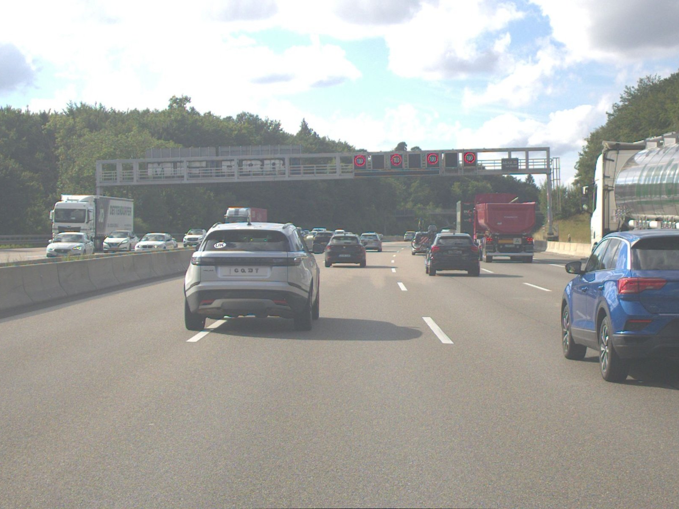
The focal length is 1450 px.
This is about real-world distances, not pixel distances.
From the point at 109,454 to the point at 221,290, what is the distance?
32.9 ft

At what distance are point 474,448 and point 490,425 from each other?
1.19 metres

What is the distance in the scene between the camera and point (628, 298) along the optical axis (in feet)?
46.1

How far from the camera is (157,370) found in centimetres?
1566

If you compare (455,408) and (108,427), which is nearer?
(108,427)

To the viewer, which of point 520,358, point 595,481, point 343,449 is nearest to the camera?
point 595,481

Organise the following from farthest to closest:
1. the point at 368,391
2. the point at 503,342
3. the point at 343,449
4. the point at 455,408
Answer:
the point at 503,342 > the point at 368,391 > the point at 455,408 > the point at 343,449

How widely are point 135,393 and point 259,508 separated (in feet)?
19.1

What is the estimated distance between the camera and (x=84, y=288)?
1308 inches

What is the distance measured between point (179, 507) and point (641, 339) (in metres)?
6.70

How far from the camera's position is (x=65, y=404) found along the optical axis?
12631 millimetres

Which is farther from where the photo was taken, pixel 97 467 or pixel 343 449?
pixel 343 449

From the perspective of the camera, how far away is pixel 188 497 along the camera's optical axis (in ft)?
27.4

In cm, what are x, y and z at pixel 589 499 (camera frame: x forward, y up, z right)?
(824, -138, 142)

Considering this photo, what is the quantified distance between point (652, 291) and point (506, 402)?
5.31ft

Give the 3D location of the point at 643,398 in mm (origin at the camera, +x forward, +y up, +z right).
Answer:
(13246, -1309, 2781)

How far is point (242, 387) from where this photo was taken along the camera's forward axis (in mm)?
14211

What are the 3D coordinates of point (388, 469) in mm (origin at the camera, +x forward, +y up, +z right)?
(9351, -1375, 315)

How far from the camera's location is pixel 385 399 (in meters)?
13.1

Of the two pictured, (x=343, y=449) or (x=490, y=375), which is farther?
(x=490, y=375)

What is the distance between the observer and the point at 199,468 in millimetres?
9420

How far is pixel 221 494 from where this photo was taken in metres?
8.42

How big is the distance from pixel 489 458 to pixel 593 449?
2.81 ft
